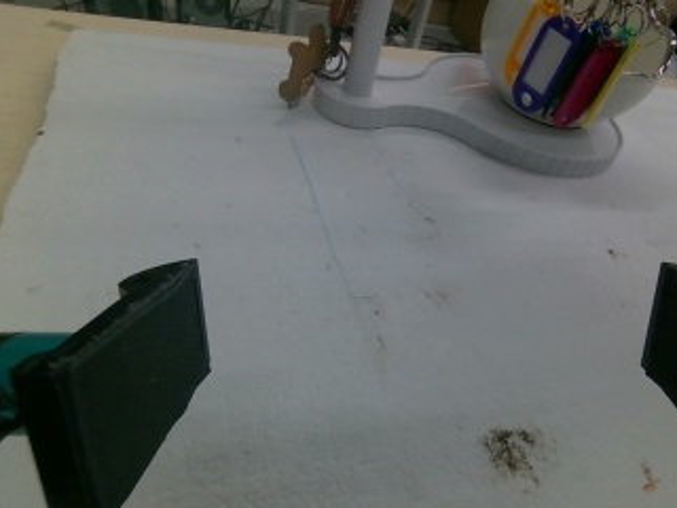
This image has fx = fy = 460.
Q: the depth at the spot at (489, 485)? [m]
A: ~0.156 m.
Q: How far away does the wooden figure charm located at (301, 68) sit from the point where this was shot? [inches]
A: ~11.8 in.
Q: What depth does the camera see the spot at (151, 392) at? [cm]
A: ~7.4 cm.
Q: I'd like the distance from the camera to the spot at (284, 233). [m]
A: ~0.227 m.
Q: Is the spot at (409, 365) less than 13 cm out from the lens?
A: No.
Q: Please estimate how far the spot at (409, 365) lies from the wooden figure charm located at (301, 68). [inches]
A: ~8.2 in.
